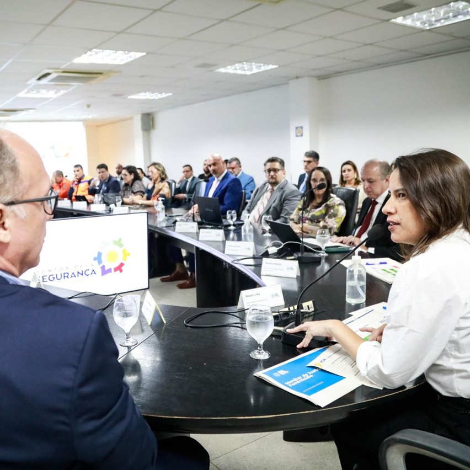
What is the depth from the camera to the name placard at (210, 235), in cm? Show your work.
Edges: (198, 234), (224, 235)
Actual size across the line of sight ~ 19.3 cm
Apparent size = sqrt((224 - 198)**2 + (235 - 234)**2) = 26 px
Focal length ~ 430 px
Depth = focal length * actual size / apparent size = 430 * 19.3 / 26 = 319.2 cm
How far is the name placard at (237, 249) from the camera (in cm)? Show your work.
Edges: (224, 247), (254, 249)
Actual size across the line of sight ~ 18.3 cm
Apparent size = sqrt((254 - 224)**2 + (249 - 247)**2) = 30 px
Depth = focal length * actual size / apparent size = 430 * 18.3 / 30 = 262.3 cm
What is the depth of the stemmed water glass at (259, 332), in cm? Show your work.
Edges: (259, 305), (261, 360)
Actual size across the line of sight ~ 15.1 cm
Apparent size = sqrt((261 - 259)**2 + (360 - 305)**2) = 55 px
Depth = focal length * actual size / apparent size = 430 * 15.1 / 55 = 118.1 cm
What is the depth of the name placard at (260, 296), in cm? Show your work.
Edges: (238, 303), (283, 297)
Actual size across the line of sight ~ 16.6 cm
Apparent size = sqrt((283 - 238)**2 + (303 - 297)**2) = 45 px
Depth = focal length * actual size / apparent size = 430 * 16.6 / 45 = 158.6 cm
